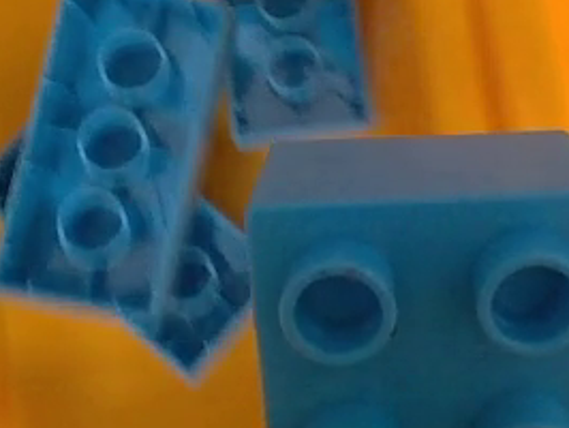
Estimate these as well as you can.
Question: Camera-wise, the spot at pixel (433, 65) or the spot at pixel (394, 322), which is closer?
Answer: Going with the spot at pixel (394, 322).

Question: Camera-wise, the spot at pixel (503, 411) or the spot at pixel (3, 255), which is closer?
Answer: Going with the spot at pixel (503, 411).

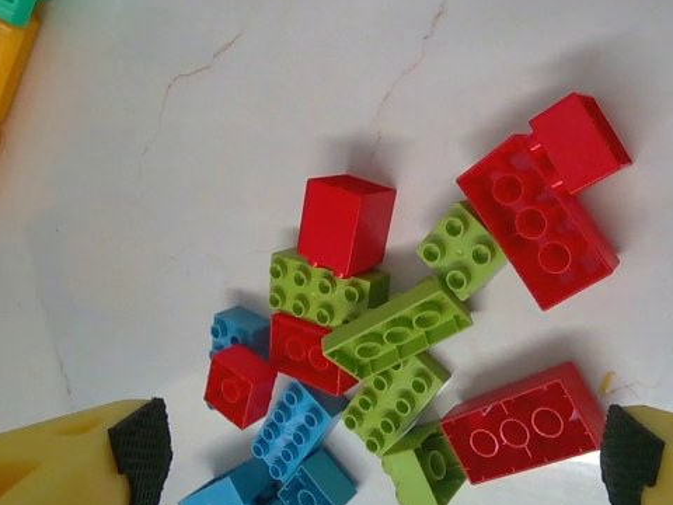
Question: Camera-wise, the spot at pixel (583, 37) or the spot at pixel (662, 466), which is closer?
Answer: Going with the spot at pixel (662, 466).

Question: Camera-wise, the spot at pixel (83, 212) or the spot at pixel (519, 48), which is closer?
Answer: Going with the spot at pixel (519, 48).

